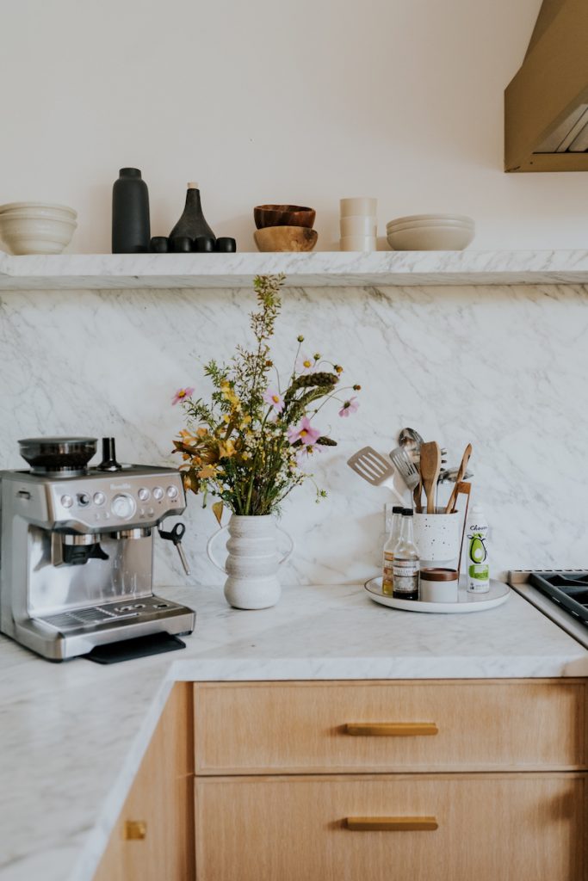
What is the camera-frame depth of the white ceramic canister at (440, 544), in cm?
180.6
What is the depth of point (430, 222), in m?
1.792
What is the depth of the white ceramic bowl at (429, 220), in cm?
179.2
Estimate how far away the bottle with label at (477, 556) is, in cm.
181.5
